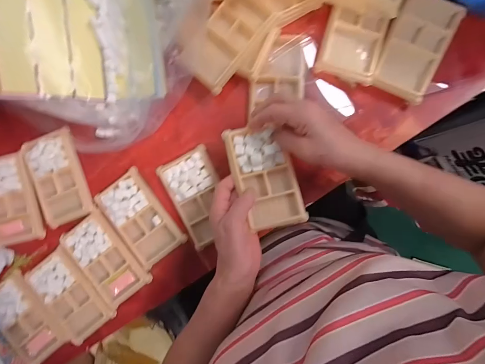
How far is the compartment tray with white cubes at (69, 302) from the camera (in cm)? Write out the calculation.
Edges: (38, 263), (95, 331)
True size ≈ 13.7 cm
Size in the image = √((95 − 38)² + (331 − 263)²) = 89 px
Focal length ≈ 270 px
Depth = focal length × true size ÷ size in the image = 270 × 13.7 ÷ 89 = 41.6 cm
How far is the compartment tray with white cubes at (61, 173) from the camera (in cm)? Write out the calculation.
Edges: (43, 135), (73, 221)
True size ≈ 14.0 cm
Size in the image = √((73 − 43)² + (221 − 135)²) = 91 px
Depth = focal length × true size ÷ size in the image = 270 × 14.0 ÷ 91 = 41.5 cm
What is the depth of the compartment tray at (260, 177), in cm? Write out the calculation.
Edges: (246, 127), (277, 227)
True size ≈ 13.5 cm
Size in the image = √((277 − 246)² + (227 − 127)²) = 105 px
Depth = focal length × true size ÷ size in the image = 270 × 13.5 ÷ 105 = 34.7 cm
